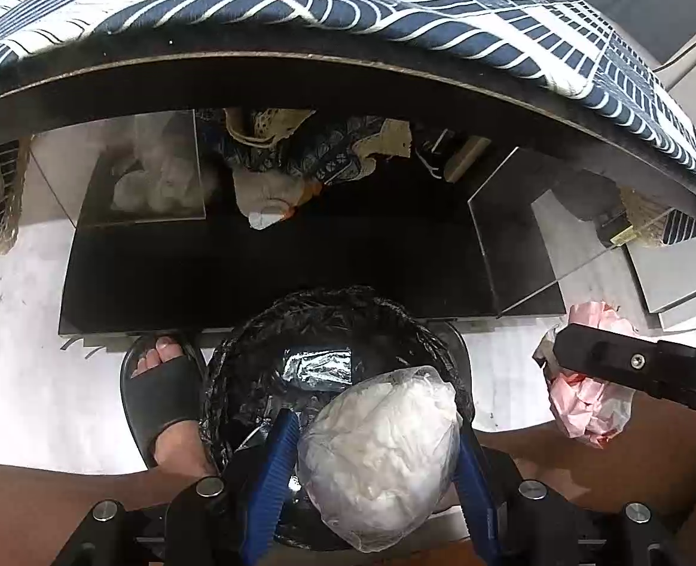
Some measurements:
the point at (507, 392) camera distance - 0.519 m.
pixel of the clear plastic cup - Not in the image.
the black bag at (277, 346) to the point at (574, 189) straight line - 0.392 m.
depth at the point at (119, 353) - 0.414 m.
